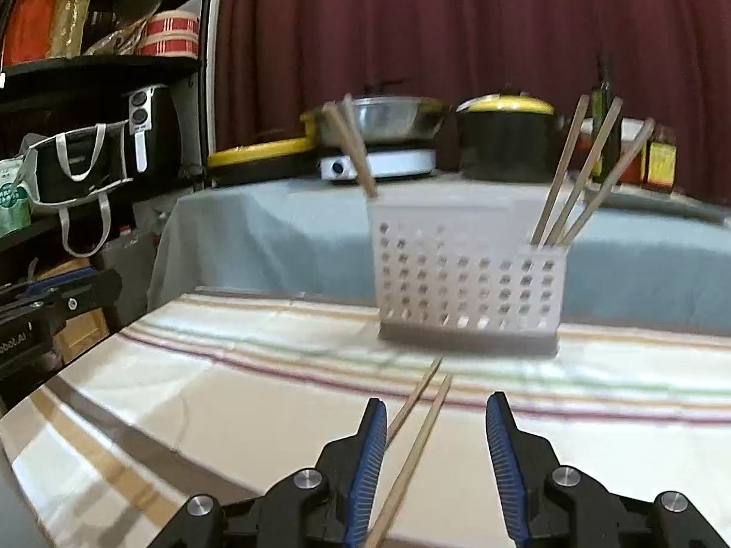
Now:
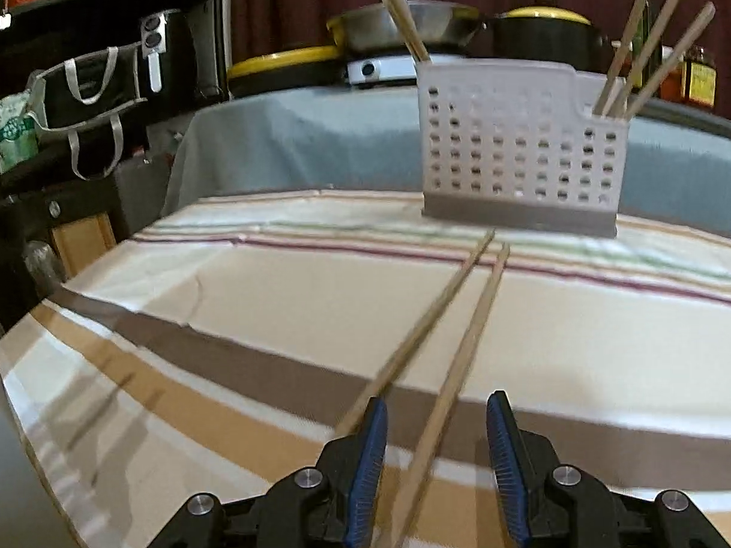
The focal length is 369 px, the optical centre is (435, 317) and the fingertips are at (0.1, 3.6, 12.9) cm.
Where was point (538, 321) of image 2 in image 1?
[463, 462]
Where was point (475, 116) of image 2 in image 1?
[421, 252]
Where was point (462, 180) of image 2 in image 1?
[411, 310]
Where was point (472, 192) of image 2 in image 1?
[421, 321]
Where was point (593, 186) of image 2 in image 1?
[532, 313]
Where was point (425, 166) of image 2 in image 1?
[378, 295]
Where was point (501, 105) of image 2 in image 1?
[444, 242]
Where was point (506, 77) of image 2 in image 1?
[448, 215]
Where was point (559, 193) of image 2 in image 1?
[500, 321]
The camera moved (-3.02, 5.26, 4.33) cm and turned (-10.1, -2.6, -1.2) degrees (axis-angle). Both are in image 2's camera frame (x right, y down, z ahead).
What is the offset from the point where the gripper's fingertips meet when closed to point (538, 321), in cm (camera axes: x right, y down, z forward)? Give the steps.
Match in image 1: (463, 462)
Lens distortion: too large to triangulate
Depth ≈ 20.2 cm
Right of the camera ≈ 5.8 cm
Down from the camera ≈ 0.2 cm
From the fingertips = (right, down, depth) - fingertips = (5.8, 0.2, 20.2) - (0.1, 3.6, 12.9) = (5.7, -3.4, 7.3) cm
Between the fingers? no
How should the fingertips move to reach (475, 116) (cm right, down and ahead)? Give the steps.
Match in image 1: (421, 252)
Lens distortion: too large to triangulate
Depth ≈ 27.7 cm
Right of the camera ≈ 3.3 cm
Down from the camera ≈ -16.9 cm
From the fingertips = (right, down, depth) - fingertips = (3.3, -16.9, 27.7) - (0.1, 3.6, 12.9) = (3.2, -20.5, 14.8) cm
Between the fingers? no
